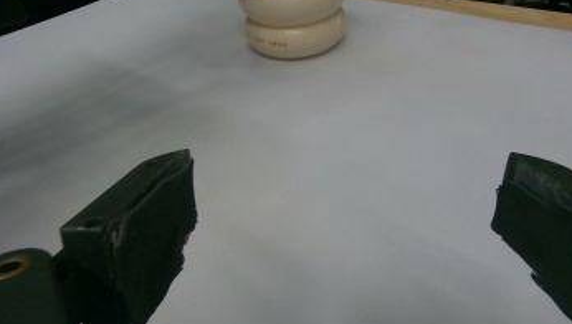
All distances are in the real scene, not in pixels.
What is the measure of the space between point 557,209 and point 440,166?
0.529 feet

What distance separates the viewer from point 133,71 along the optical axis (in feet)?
1.197

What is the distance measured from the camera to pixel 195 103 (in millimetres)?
310

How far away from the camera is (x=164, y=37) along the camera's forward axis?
419mm

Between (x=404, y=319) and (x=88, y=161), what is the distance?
0.238 meters

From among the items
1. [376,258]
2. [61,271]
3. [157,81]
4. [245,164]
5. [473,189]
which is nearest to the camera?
[61,271]

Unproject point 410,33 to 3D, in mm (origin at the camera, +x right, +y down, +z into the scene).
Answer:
(128, -132, 357)

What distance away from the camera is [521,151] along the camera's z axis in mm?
222

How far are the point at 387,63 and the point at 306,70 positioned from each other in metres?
0.074

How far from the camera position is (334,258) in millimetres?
188

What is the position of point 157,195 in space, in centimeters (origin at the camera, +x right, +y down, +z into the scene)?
(-2.7, 0.7, 7.9)

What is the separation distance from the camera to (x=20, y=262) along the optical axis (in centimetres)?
6.6

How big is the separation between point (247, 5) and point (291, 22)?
0.044 meters

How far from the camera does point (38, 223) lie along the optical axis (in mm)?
232

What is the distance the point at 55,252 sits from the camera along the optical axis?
214mm

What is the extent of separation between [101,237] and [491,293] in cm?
16.9

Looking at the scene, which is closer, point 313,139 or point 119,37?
point 313,139

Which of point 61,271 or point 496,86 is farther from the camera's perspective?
point 496,86

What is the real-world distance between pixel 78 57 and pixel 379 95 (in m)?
0.332

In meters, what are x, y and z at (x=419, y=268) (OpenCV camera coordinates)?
(0.067, 0.053, 0.177)

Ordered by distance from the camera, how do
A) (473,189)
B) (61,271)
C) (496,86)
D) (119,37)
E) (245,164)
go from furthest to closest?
(119,37) > (496,86) > (245,164) > (473,189) > (61,271)

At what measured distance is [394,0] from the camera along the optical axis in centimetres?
46.7
